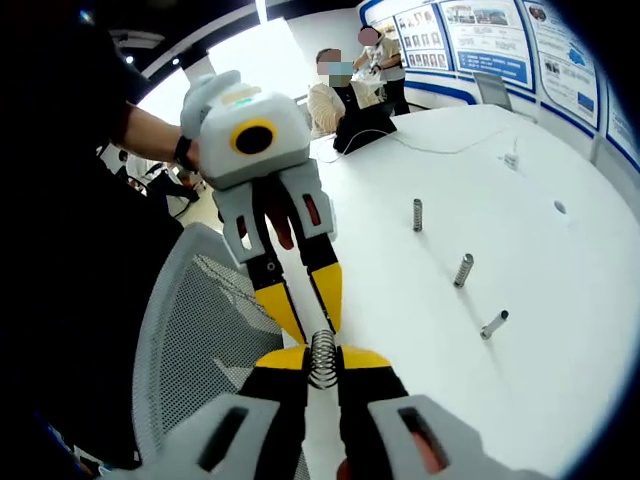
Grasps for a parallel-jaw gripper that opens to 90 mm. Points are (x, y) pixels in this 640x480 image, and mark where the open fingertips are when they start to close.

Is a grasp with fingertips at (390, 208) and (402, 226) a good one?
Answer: No

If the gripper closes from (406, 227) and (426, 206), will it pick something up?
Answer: Yes

